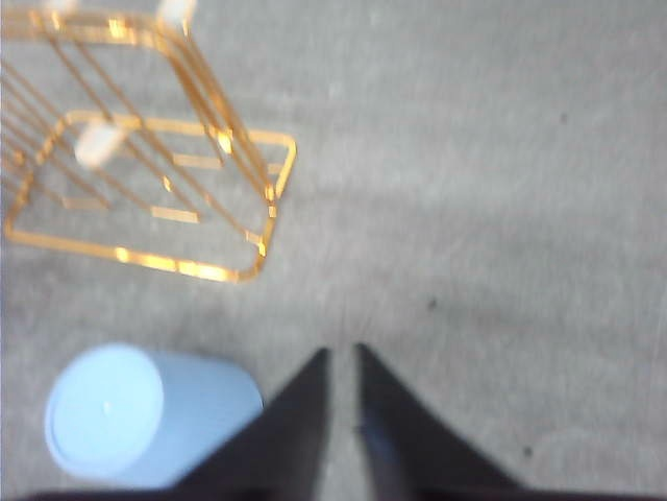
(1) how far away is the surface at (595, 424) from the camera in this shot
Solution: 10.9 in
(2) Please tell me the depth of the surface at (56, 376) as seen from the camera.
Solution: 13.2 in
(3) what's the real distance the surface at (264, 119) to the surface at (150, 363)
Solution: 9.9 in
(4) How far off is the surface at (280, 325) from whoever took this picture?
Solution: 12.9 in
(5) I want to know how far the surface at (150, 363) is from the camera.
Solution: 8.5 in
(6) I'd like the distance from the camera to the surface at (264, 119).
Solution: 16.0 in
